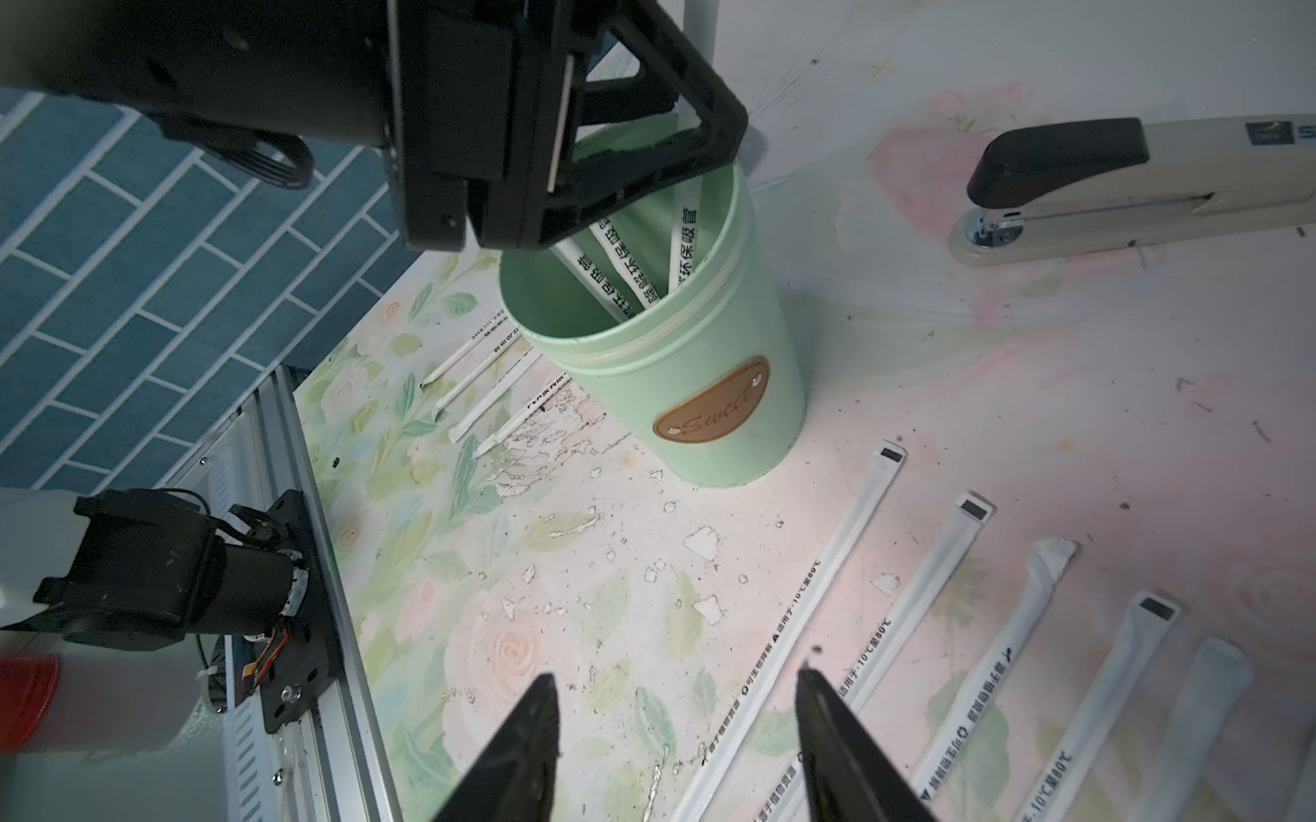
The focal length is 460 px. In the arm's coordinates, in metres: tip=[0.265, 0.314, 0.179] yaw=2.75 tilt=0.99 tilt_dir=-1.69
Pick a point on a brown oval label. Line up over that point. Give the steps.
Brown oval label: at (710, 415)
Where the gripper would land: (793, 688)
Offset right in the image ~ -0.014 m
Offset up in the image ~ 0.106 m
Image right, in the arm's axes = (cos(yaw), sin(yaw)) = (cos(2.75), sin(2.75)) = (-0.924, 0.382)
Image up, in the arm's axes = (-sin(yaw), cos(yaw)) = (-0.382, -0.924)
Move = offset right * image right + offset up * image up = -0.014 * (-0.924, 0.382) + 0.106 * (-0.382, -0.924) = (-0.028, -0.103) m
New position = tip + move = (0.265, 0.314) + (-0.028, -0.103) = (0.237, 0.211) m
Distance to move = sqrt((-0.028)**2 + (-0.103)**2) = 0.107 m
Already lined up (within 0.02 m)? 0.107 >= 0.02, so no
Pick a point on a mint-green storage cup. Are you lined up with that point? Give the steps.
Mint-green storage cup: at (678, 369)
Where the gripper would land: (793, 688)
Offset right in the image ~ -0.014 m
Offset up in the image ~ 0.106 m
Image right, in the arm's axes = (cos(yaw), sin(yaw)) = (cos(2.75), sin(2.75)) = (-0.924, 0.382)
Image up, in the arm's axes = (-sin(yaw), cos(yaw)) = (-0.382, -0.924)
Move = offset right * image right + offset up * image up = -0.014 * (-0.924, 0.382) + 0.106 * (-0.382, -0.924) = (-0.028, -0.103) m
New position = tip + move = (0.265, 0.314) + (-0.028, -0.103) = (0.237, 0.211) m
Distance to move = sqrt((-0.028)**2 + (-0.103)**2) = 0.107 m
Lined up (within 0.02 m)? 0.107 >= 0.02, so no
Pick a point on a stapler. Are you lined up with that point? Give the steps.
Stapler: at (1094, 183)
Where the gripper would land: (793, 688)
Offset right in the image ~ 0.173 m
Offset up in the image ~ 0.205 m
Image right, in the arm's axes = (cos(yaw), sin(yaw)) = (cos(2.75), sin(2.75)) = (-0.924, 0.382)
Image up, in the arm's axes = (-sin(yaw), cos(yaw)) = (-0.382, -0.924)
Move = offset right * image right + offset up * image up = 0.173 * (-0.924, 0.382) + 0.205 * (-0.382, -0.924) = (-0.238, -0.123) m
New position = tip + move = (0.265, 0.314) + (-0.238, -0.123) = (0.027, 0.191) m
Distance to move = sqrt((-0.238)**2 + (-0.123)**2) = 0.268 m
Lined up (within 0.02 m)? 0.268 >= 0.02, so no
